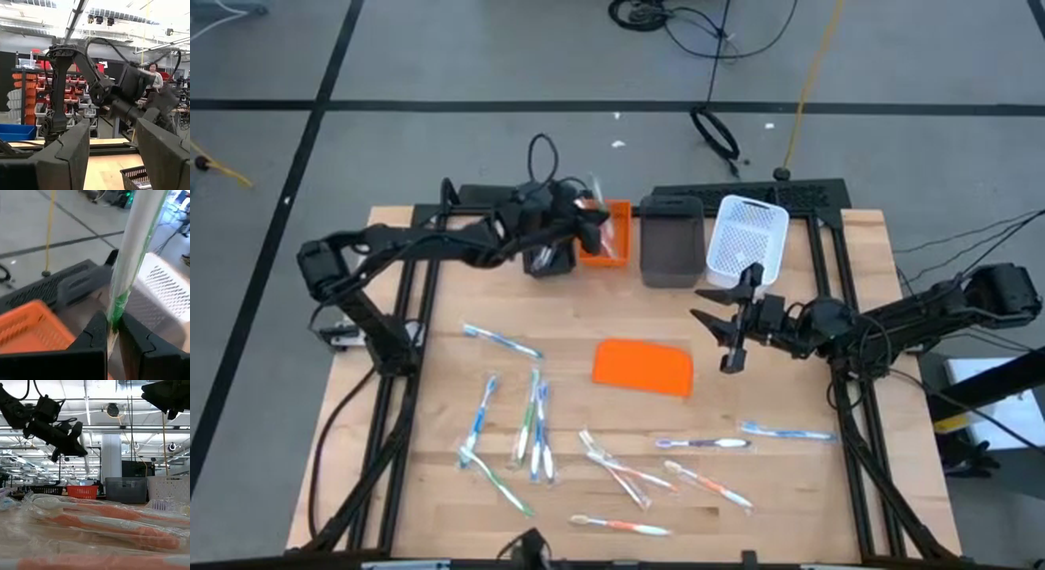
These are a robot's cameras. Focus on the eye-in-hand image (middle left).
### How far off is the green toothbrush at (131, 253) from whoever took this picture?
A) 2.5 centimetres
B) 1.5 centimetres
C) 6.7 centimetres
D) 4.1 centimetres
C) 6.7 centimetres

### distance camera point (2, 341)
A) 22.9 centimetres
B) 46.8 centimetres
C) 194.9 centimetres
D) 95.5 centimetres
A) 22.9 centimetres

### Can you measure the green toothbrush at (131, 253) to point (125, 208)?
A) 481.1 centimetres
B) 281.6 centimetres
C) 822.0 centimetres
A) 481.1 centimetres

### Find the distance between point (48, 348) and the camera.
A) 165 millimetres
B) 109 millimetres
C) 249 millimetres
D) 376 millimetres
C) 249 millimetres

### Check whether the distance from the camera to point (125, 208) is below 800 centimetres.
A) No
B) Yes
B) Yes

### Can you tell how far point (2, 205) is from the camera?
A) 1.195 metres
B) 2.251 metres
B) 2.251 metres

